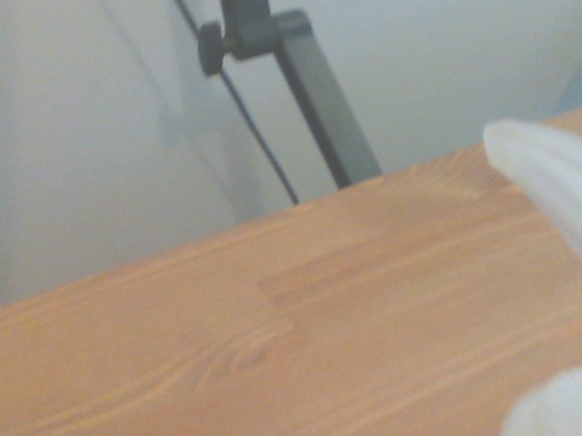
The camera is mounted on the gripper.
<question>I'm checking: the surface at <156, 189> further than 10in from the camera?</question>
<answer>Yes</answer>
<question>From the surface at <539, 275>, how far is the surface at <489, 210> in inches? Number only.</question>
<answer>2.0</answer>
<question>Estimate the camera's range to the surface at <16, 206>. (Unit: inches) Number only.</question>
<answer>27.2</answer>
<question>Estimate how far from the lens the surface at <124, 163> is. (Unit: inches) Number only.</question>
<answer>28.2</answer>
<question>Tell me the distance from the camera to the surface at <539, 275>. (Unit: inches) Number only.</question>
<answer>14.7</answer>
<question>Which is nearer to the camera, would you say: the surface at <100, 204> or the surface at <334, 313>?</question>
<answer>surface at <334, 313></answer>
